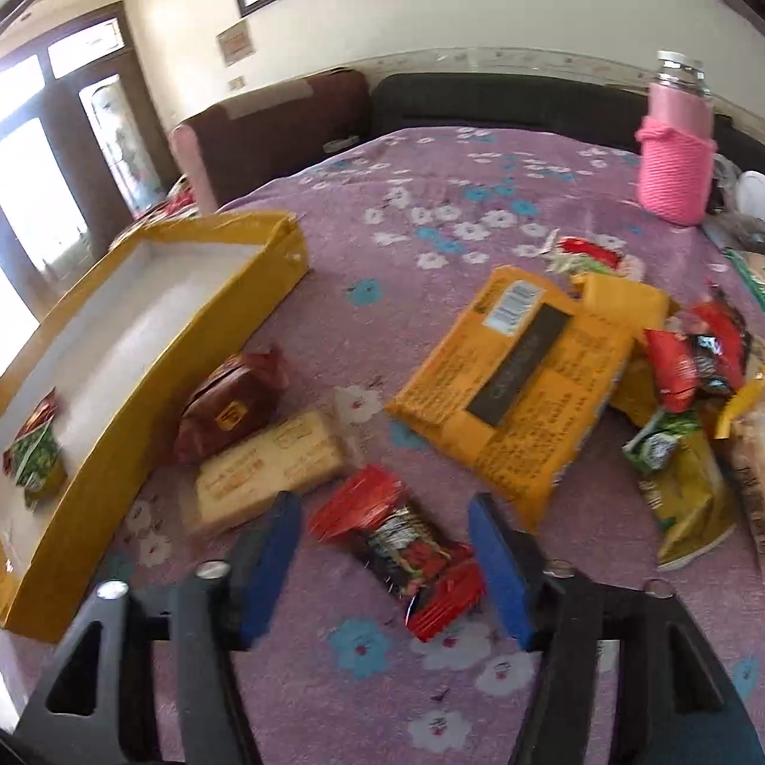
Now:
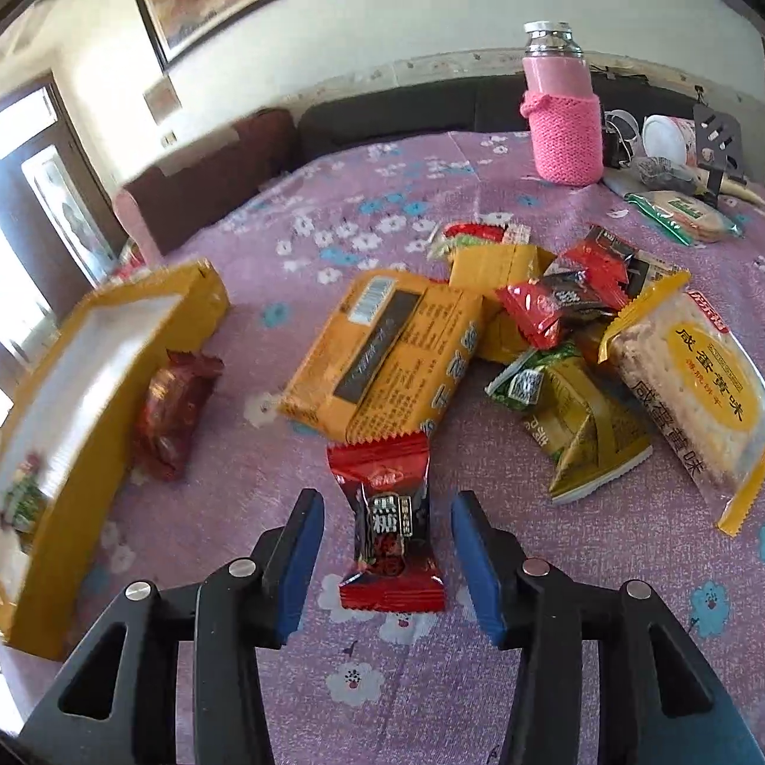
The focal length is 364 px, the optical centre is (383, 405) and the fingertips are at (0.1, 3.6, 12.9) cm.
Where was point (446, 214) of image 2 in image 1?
[558, 223]
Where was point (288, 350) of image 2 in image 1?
[383, 337]
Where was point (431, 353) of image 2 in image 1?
[581, 389]
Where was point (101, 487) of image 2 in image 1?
[137, 461]
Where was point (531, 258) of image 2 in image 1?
[666, 305]
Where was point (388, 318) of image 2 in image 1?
[534, 334]
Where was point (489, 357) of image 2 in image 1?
[613, 403]
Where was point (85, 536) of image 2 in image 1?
[109, 515]
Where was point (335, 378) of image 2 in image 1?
[469, 391]
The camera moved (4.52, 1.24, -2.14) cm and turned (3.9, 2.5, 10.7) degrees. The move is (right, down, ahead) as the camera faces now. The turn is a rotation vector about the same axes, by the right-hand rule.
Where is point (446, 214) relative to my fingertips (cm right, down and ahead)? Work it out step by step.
In image 1: (558, 223)
Lens distortion: too large to triangulate
Depth by eye ≈ 27.1 cm
Right of the camera ≈ 5.3 cm
Down from the camera ≈ -15.9 cm
Offset = (right, down, depth) − fingertips = (5.3, -15.9, 27.1) − (0.1, 3.6, 12.9) = (5.2, -19.5, 14.2) cm
If I closed now, would that point be between the fingertips? no
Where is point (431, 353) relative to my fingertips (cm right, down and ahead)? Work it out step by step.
In image 1: (581, 389)
Lens distortion: too large to triangulate
Depth by eye ≈ 14.4 cm
Right of the camera = (x − centre x) × depth / focal length = (431 − 383) × 14.4 / 364 = 1.9 cm
Down from the camera = (y − centre y) × depth / focal length = (353 − 405) × 14.4 / 364 = -2.1 cm
Offset = (right, down, depth) − fingertips = (1.9, -2.1, 14.4) − (0.1, 3.6, 12.9) = (1.8, -5.7, 1.5) cm
If I closed now, would that point be between the fingertips? no
